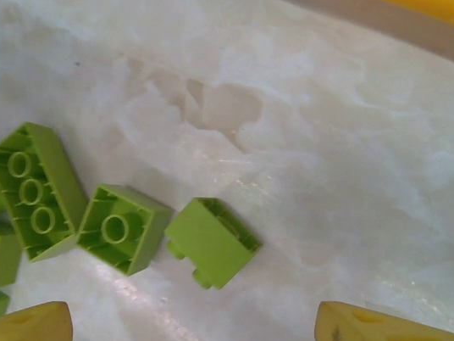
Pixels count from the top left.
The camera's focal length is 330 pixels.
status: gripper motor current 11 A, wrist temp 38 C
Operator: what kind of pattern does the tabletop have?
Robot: marbled, with pale veins
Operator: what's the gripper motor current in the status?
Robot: The gripper motor current is 11 A.
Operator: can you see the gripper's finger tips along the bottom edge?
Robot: yes, both of them
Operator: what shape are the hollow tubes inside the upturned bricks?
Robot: They're round, like short cylinders.
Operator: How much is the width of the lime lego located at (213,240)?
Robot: 1.2 inches
